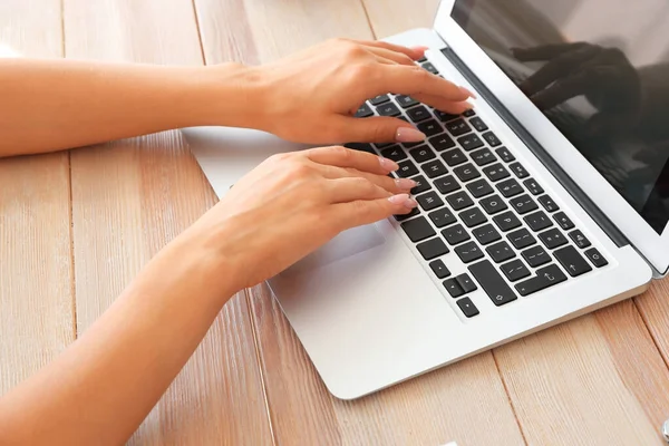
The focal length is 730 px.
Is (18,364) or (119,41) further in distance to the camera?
(119,41)

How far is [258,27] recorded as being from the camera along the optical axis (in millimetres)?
987

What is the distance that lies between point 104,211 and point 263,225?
197 mm

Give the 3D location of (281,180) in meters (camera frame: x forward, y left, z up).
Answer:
(0.72, 0.05, 0.04)

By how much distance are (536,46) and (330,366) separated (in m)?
0.42

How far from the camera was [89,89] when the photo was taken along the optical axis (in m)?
0.81

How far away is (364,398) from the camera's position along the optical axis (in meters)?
0.65

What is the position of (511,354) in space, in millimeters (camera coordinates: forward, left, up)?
(687, -165, -122)

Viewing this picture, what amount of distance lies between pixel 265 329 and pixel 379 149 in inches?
10.3

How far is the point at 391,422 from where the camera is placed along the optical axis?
0.64m

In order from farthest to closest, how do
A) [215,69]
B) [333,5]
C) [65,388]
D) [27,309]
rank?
[333,5]
[215,69]
[27,309]
[65,388]

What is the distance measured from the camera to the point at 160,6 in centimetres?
101

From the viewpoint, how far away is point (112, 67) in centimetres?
83

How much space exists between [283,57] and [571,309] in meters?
0.47

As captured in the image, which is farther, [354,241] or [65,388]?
[354,241]

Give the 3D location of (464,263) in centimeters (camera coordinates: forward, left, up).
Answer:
(72, -13, -4)

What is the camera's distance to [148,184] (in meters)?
0.81

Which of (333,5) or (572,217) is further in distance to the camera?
(333,5)

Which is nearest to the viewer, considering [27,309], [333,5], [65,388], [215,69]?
[65,388]

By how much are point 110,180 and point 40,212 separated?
81 mm

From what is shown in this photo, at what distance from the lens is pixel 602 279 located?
711 millimetres

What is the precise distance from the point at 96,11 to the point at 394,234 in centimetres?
54

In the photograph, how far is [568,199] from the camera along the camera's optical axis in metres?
0.77
